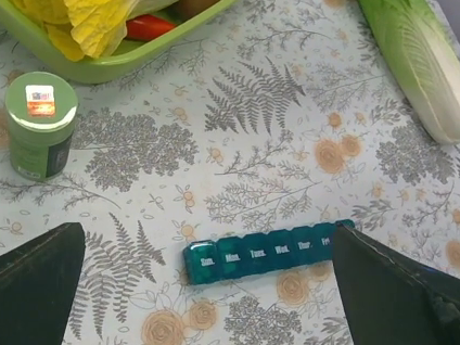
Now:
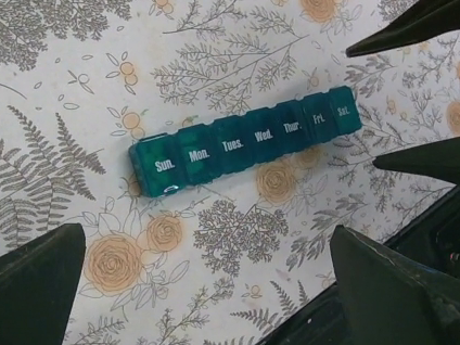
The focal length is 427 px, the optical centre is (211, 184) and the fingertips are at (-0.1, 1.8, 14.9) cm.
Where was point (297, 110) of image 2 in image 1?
[310, 233]
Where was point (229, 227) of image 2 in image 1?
[253, 318]
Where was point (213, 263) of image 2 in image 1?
out of view
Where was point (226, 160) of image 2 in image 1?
[252, 264]
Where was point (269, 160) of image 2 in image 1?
[286, 268]
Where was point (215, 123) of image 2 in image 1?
[246, 237]
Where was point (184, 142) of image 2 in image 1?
[223, 248]
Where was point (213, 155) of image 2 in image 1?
[243, 259]
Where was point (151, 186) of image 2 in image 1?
[196, 277]
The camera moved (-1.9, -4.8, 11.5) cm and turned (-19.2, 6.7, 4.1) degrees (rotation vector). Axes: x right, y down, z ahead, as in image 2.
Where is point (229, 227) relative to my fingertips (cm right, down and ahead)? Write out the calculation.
In image 1: (253, 318)
Lens distortion: small
With the camera's turn undone = (253, 318) rotated by (19.2, -6.7, -4.1) degrees = (206, 169)
Disparity in y = 169 - 227 = -58 px
Pixels from centre = 169 - 184 = -15 px
Depth = (focal length * move down - pixels from centre * move ahead) / disparity = (427 * (-4.8) - (-15) * 11.5) / (-58) = (-2049.6 - (-172.5)) / (-58) = -1877.1 / (-58) = 32.4 cm
Right of the camera = (x - centre x) * depth / focal length = (229 - 211) * 32.4 / 427 = 1.4 cm
Down from the camera = (y - centre y) * depth / focal length = (227 - 184) * 32.4 / 427 = 3.3 cm
Offset = (right, down, depth) - fingertips = (1.4, 3.3, 32.4) - (-0.1, 1.8, 14.9) = (1.5, 1.5, 17.5) cm
Is that point where the fingertips would close? no
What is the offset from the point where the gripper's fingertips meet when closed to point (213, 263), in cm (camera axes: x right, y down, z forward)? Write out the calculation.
In image 1: out of view, so can't triangulate
Depth by eye ~ 32.0 cm
Right of the camera = (x - centre x) * depth / focal length = (213 - 211) * 32.0 / 427 = 0.1 cm
Down from the camera = (y - centre y) * depth / focal length = (263 - 184) * 32.0 / 427 = 5.9 cm
Offset = (right, down, depth) - fingertips = (0.1, 5.9, 32.0) - (-0.1, 1.8, 14.9) = (0.2, 4.1, 17.1) cm
Is that point where the fingertips would close? no
